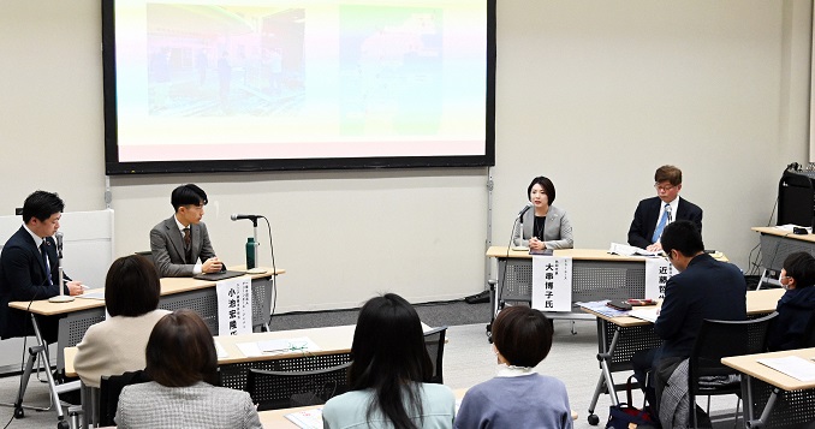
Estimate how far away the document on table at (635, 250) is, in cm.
720.3
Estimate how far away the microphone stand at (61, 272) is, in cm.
556.2
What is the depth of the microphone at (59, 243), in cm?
557.6
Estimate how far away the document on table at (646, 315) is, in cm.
525.4
